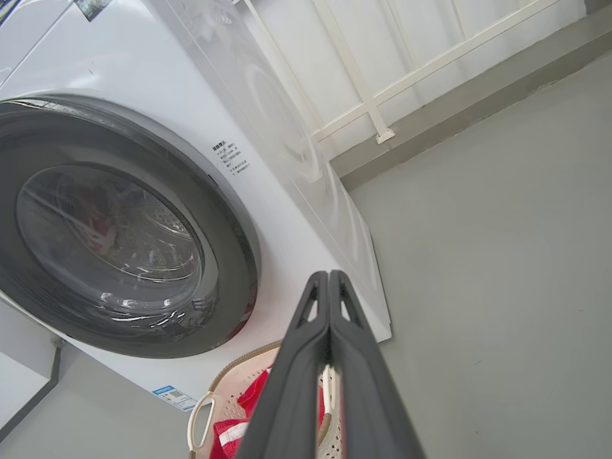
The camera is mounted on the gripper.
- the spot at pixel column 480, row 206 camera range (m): 0.827
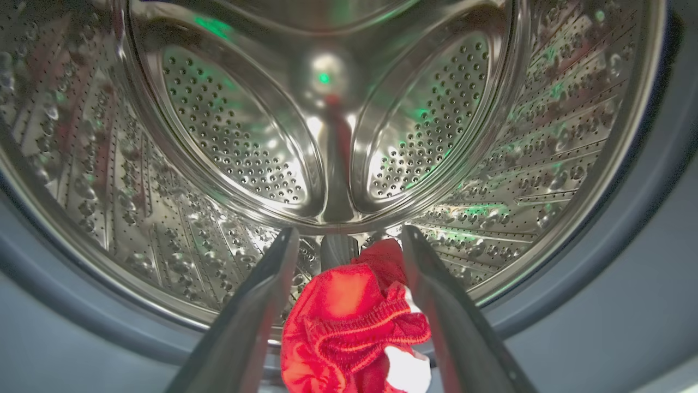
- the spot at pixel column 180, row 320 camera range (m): 0.175
